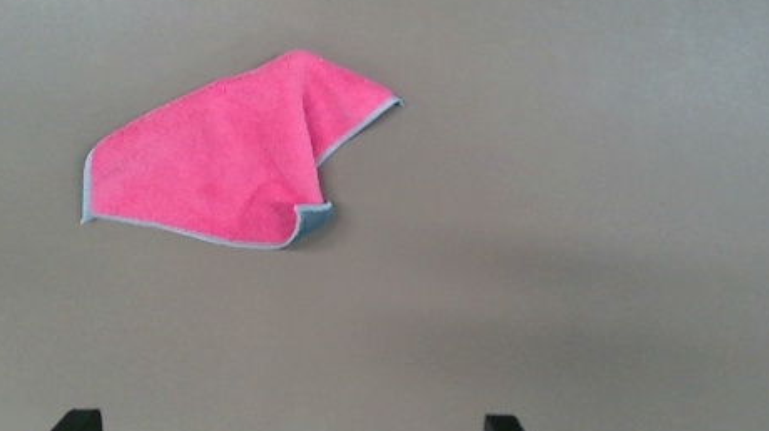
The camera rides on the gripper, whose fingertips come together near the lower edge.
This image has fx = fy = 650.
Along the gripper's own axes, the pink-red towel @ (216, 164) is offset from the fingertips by 9.4 cm left, 3.6 cm up and 40.8 cm forward.
